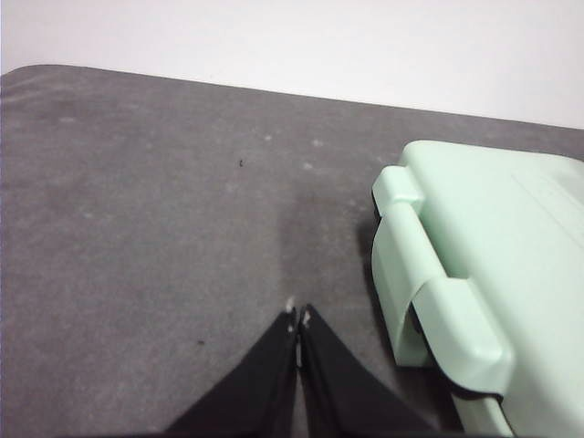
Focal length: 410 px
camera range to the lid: 25.3 centimetres
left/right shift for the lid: 11.9 centimetres right
